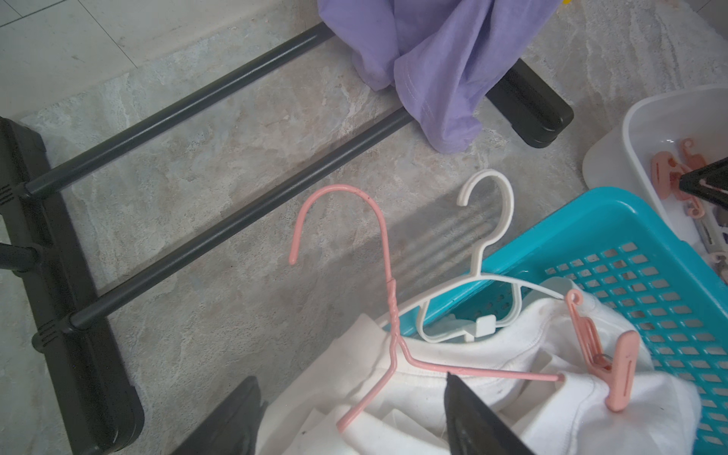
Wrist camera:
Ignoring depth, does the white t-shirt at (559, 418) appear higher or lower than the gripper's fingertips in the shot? lower
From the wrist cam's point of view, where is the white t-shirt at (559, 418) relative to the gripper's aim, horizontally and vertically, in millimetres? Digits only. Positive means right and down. [+140, +91]
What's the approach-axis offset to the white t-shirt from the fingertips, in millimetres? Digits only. 40
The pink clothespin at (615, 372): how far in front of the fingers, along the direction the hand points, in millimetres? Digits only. 50
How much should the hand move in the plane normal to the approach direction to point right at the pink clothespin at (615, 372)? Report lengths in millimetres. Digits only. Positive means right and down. [+173, +61]
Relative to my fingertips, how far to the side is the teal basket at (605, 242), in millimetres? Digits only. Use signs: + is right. +210
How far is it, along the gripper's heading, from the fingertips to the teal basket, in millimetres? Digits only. 125
